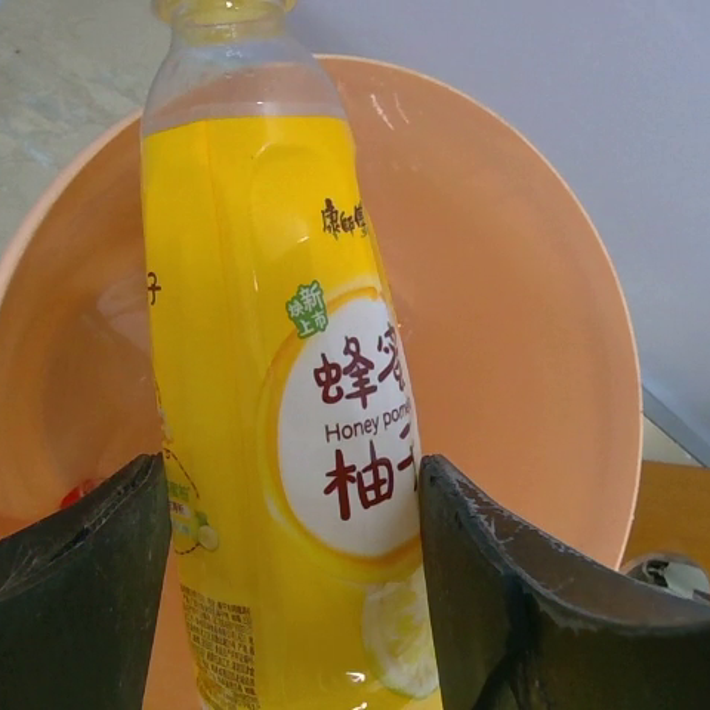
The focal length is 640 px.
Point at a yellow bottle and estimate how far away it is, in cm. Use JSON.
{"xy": [283, 388], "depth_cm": 12.1}
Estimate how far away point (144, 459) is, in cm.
13.4
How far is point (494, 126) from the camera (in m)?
0.226
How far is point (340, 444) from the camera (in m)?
0.124
